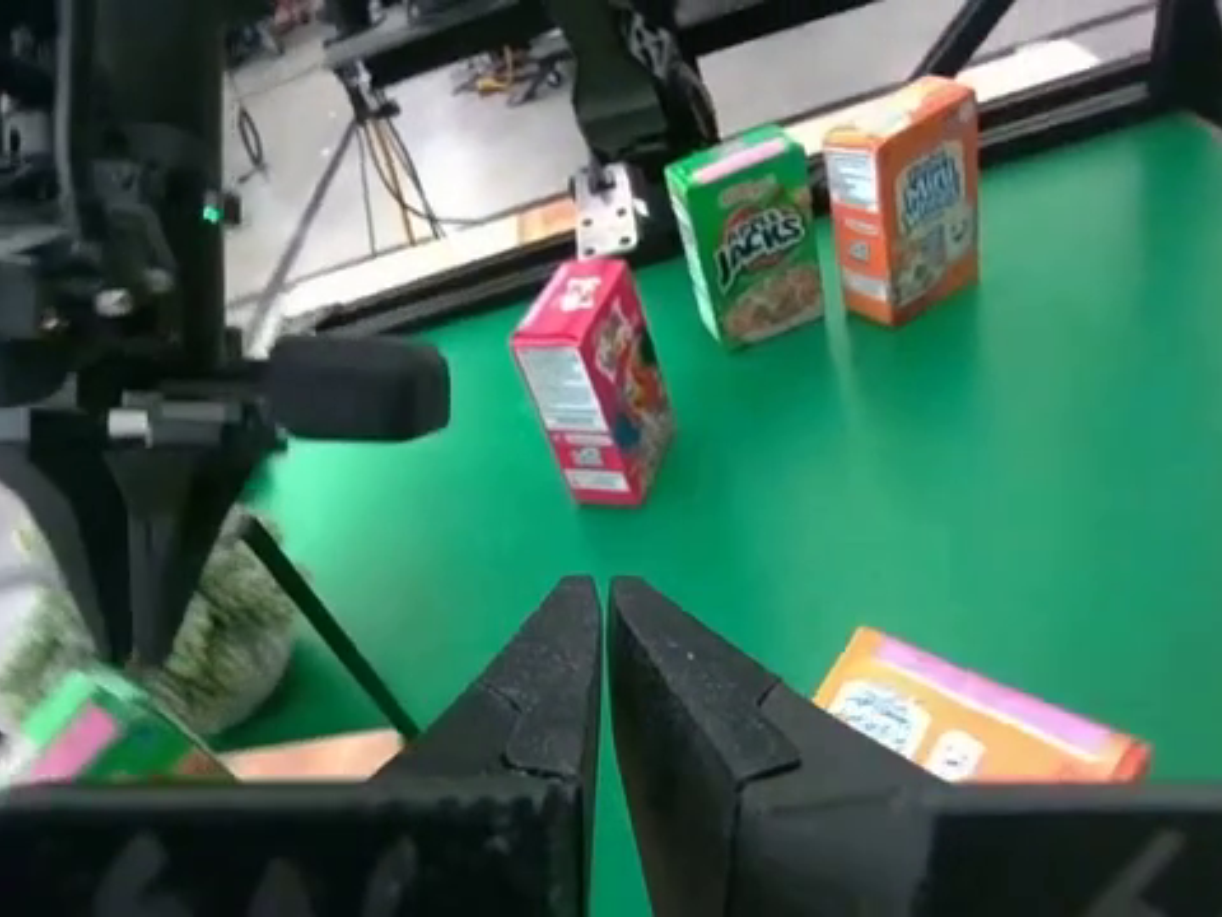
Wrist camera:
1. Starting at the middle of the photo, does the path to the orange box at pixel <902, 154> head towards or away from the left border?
Away from
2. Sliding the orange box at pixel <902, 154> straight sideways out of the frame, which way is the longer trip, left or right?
Left
